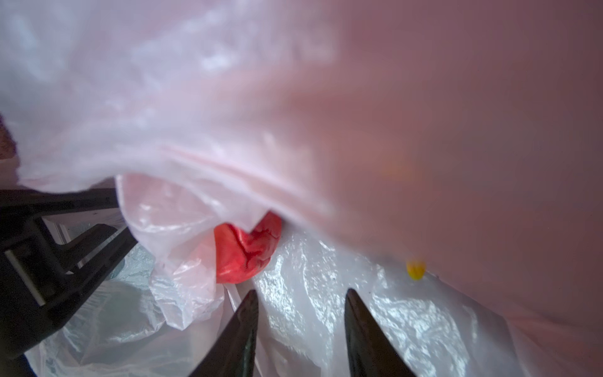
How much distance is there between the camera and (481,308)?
0.12 metres

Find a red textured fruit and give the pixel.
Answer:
(244,251)

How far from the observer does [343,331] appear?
146mm

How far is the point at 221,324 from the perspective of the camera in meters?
0.18

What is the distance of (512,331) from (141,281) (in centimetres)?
30.9

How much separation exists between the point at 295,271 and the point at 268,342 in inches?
2.32

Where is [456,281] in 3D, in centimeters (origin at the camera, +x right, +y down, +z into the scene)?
(9.1, 5.3, 12.1)

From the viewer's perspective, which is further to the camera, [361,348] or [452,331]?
[452,331]

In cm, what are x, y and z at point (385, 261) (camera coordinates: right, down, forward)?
(5.7, 4.8, 13.8)

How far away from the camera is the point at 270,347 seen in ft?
0.55

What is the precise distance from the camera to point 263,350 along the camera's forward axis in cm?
16.8

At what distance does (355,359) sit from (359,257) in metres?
0.07

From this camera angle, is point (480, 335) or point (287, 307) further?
point (287, 307)

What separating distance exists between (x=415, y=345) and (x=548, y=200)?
103 mm

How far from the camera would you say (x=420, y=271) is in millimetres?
128

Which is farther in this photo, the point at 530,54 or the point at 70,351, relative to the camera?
the point at 70,351

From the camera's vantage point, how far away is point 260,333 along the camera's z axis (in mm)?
171

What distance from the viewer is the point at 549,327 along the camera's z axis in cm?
10.7
